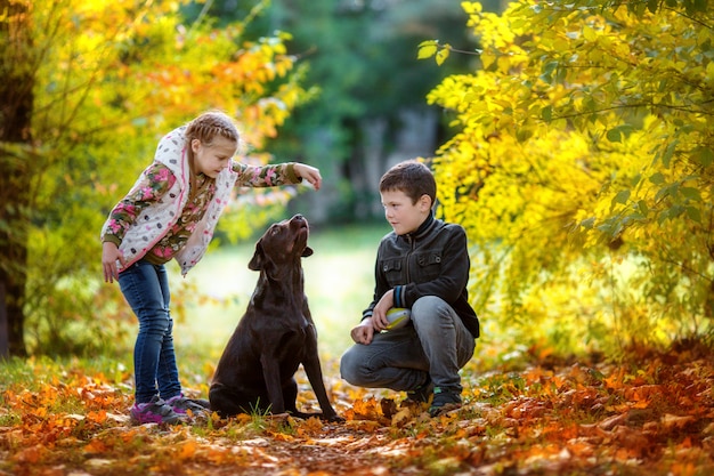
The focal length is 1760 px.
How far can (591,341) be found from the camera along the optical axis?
14.3 metres

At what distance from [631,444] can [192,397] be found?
4.44 meters

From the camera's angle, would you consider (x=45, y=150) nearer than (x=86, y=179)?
Yes

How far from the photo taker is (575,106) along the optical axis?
943 cm

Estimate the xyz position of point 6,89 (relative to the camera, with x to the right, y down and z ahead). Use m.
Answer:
(-2.91, -1.23, 14.59)

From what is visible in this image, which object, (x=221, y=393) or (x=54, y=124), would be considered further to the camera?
(x=54, y=124)

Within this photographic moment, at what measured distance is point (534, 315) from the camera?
523 inches

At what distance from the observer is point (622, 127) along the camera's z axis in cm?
830

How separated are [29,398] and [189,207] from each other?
1507 mm

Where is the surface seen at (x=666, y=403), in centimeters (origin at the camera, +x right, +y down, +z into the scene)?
(142, 76, 805)

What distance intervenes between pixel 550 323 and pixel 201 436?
277 inches

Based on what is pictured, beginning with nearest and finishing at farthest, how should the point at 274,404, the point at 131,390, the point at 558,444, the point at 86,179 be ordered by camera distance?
the point at 558,444 → the point at 274,404 → the point at 131,390 → the point at 86,179

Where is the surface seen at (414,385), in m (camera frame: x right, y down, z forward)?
(0.30, 0.78, 9.30)

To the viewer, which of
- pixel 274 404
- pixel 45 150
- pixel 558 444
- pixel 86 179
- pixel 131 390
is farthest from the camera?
pixel 86 179

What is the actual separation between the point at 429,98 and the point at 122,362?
4.05m

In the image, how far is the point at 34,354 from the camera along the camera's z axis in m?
16.4

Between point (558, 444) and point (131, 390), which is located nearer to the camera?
point (558, 444)

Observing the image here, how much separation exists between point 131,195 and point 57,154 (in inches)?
271

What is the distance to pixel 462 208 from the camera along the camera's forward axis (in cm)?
1177

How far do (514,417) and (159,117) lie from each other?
779 cm

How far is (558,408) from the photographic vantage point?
826 centimetres

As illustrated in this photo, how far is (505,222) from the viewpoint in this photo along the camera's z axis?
39.9 ft

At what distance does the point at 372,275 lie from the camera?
37187 mm
